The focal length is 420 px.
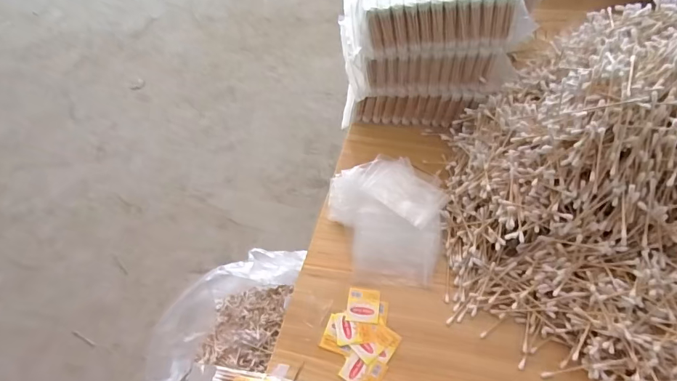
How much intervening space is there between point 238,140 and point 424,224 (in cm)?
104.6

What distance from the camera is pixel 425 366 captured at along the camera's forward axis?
0.455 m

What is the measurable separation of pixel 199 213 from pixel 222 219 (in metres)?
0.080

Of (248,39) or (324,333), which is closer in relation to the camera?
(324,333)

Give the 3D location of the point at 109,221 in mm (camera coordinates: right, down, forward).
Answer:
(-758, 102, 1395)

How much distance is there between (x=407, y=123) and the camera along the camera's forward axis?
682 millimetres

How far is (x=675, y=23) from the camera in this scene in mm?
469

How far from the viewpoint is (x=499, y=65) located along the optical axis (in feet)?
1.894

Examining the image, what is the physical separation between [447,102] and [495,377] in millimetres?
382

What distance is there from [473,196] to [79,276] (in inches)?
42.78

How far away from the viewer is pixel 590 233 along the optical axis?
0.450 metres

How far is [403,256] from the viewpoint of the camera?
0.523m

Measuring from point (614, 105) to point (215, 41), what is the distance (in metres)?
1.770

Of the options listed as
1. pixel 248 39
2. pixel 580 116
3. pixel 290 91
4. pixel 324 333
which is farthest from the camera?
pixel 248 39

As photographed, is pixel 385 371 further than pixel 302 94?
No

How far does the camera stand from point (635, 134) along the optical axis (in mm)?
421

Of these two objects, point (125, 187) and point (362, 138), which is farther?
point (125, 187)

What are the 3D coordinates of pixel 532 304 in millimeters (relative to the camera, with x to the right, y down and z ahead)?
(215, 126, 469)

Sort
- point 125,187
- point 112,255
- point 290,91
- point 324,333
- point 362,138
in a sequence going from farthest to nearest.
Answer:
point 290,91 → point 125,187 → point 112,255 → point 362,138 → point 324,333

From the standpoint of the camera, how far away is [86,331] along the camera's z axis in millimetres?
1114

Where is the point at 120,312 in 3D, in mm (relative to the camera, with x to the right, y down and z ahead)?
(-572, 320, 1110)

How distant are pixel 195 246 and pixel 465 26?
97.3 cm

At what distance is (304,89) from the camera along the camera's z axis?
61.45 inches
